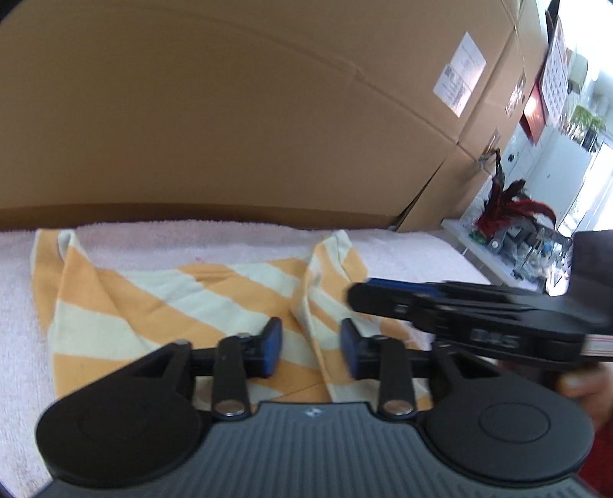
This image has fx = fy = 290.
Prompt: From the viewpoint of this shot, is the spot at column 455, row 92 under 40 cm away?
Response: yes

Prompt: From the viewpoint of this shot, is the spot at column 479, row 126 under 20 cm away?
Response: no

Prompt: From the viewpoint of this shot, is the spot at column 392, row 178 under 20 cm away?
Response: no

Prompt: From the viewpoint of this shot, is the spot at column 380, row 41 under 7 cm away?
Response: no

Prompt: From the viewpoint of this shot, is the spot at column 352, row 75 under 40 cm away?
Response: yes

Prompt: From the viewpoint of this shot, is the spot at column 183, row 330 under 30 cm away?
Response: yes

